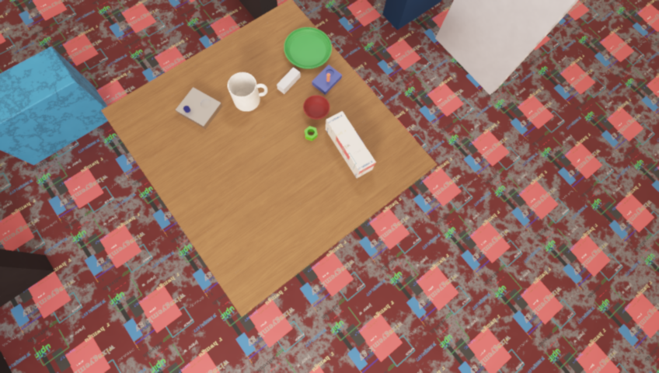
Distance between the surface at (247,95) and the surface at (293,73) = 195mm
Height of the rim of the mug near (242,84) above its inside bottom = 90mm
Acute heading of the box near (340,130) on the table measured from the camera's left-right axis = 59°
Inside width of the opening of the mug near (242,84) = 85mm
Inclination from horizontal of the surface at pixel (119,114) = 0°
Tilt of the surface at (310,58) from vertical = 90°
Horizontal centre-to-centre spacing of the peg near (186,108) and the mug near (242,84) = 192mm
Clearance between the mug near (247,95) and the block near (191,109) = 40mm
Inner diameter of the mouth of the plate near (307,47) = 159mm
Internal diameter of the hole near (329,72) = 30mm
